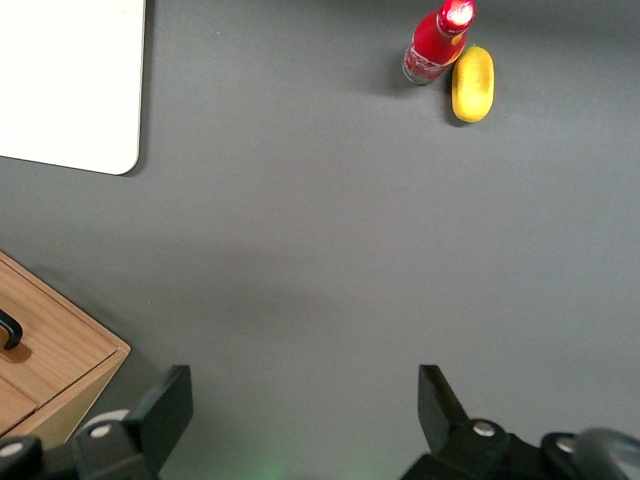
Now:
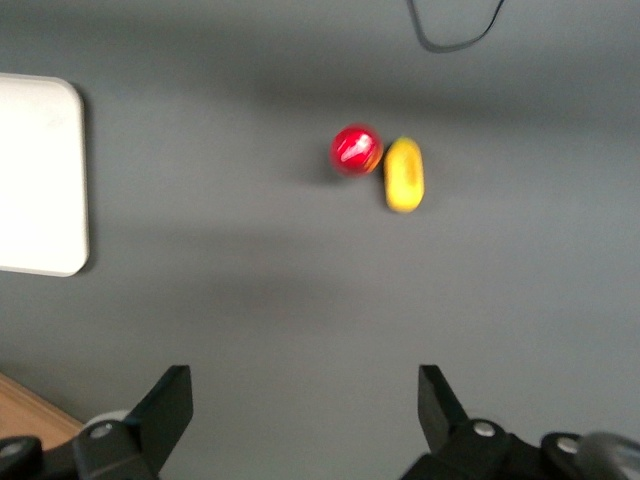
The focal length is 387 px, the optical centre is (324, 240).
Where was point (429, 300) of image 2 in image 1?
[484, 221]
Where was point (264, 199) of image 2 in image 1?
[326, 105]
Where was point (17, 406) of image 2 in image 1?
[55, 309]
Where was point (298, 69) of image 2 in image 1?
out of view
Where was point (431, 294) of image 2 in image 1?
[486, 214]
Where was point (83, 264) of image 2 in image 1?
[132, 166]
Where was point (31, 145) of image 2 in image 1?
[89, 35]
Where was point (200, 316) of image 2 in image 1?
[248, 226]
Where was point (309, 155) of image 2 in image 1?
[376, 62]
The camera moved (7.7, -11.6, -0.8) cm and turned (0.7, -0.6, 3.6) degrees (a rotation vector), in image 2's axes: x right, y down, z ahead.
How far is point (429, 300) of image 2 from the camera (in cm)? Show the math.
Match in image 1: (484, 221)
Lens distortion: small
Corrected for the turn = (484, 221) rotated by (-0.7, 0.6, -3.6) degrees = (487, 215)
Parallax in y = 215 - 300 = -85 px
Pixels from centre = 215 - 240 = -25 px
Depth = (focal length * move down - pixels from centre * move ahead) / parallax = (387 * (-11.6) - (-25) * (-0.8)) / (-85) = (-4489.2 - 20) / (-85) = -4509.2 / (-85) = 53.0 cm
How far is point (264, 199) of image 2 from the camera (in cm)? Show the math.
Match in image 1: (326, 105)
Lens distortion: small
Corrected for the turn = (326, 105) rotated by (-0.7, 0.6, -3.6) degrees = (322, 110)
Parallax in y = 110 - 199 = -89 px
Pixels from centre = 110 - 240 = -130 px
Depth = (focal length * move down - pixels from centre * move ahead) / parallax = (387 * (-11.6) - (-130) * (-0.8)) / (-89) = (-4489.2 - 104) / (-89) = -4593.2 / (-89) = 51.6 cm
